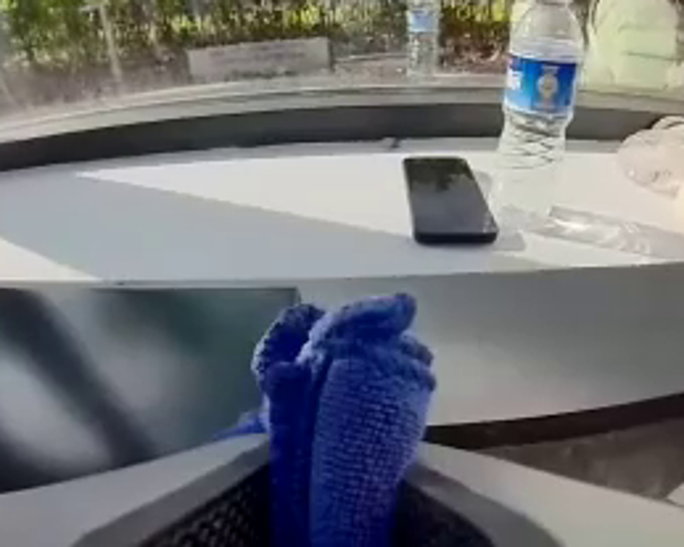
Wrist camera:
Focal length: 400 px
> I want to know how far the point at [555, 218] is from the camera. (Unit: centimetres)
roughly 39.1 centimeters
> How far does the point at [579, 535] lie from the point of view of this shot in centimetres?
roughly 6.0 centimeters
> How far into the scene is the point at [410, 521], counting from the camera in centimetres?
roughly 8.4 centimeters
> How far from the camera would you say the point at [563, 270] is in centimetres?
roughly 33.4 centimeters
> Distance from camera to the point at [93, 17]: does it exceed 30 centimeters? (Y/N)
Y
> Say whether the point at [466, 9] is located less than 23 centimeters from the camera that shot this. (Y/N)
N
